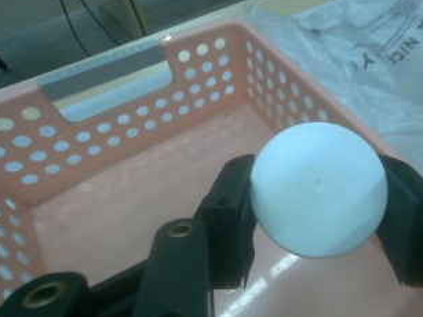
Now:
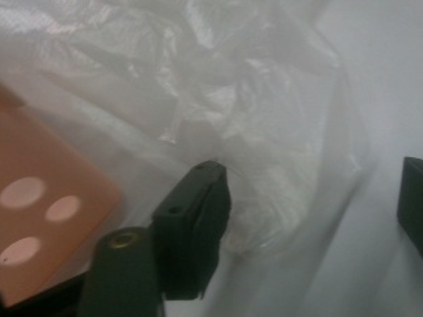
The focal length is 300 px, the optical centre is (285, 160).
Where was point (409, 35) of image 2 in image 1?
out of view
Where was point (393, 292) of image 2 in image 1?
out of view
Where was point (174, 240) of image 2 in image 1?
on the gripper
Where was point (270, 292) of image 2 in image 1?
out of view
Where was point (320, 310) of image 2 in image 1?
out of view
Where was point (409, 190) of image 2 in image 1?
on the gripper
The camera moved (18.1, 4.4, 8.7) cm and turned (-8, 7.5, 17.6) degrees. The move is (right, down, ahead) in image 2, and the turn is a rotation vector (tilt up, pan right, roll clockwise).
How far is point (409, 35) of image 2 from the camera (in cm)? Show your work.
Same point in image 1: out of view, so can't triangulate
Depth by eye ≈ 15.5 cm
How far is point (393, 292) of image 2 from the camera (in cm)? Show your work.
Same point in image 1: out of view, so can't triangulate
Depth by eye ≈ 10.5 cm
